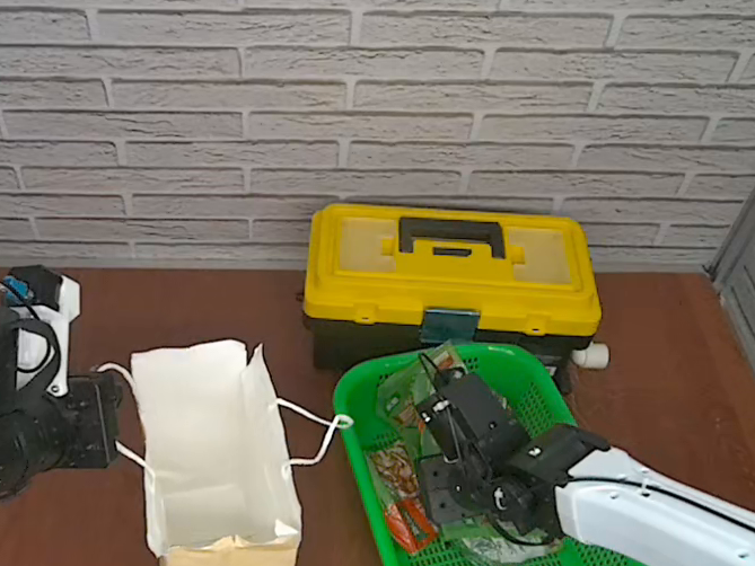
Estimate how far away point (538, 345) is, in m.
0.999
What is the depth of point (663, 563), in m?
0.551
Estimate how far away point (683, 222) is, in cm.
120.5
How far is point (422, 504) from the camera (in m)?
0.797
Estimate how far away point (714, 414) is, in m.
1.071
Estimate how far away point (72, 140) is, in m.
1.101
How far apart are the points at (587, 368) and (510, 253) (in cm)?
21.7
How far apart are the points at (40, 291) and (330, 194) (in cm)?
66.7
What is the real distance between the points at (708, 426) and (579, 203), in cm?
35.7
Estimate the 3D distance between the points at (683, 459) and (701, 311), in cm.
28.4
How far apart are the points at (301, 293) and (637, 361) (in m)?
0.477
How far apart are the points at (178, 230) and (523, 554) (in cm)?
66.5
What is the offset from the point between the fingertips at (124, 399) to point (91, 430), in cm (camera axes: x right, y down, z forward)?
-0.2, 1.5, -10.4
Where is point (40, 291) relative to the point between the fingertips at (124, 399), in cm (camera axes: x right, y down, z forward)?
-3.8, -8.3, -10.6
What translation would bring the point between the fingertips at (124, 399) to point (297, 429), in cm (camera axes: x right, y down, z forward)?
14.4, 3.0, 5.9
